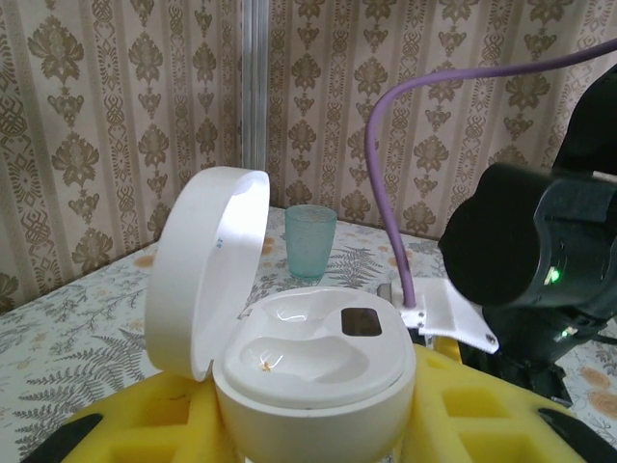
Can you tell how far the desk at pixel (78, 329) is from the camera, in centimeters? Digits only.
42.5
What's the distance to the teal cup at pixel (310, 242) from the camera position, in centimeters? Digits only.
53.3
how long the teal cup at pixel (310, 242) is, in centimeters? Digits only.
11.4
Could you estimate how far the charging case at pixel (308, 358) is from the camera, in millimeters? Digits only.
67
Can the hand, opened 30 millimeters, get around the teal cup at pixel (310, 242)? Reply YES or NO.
NO
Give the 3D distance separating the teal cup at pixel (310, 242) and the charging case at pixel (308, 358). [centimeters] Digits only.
46.6
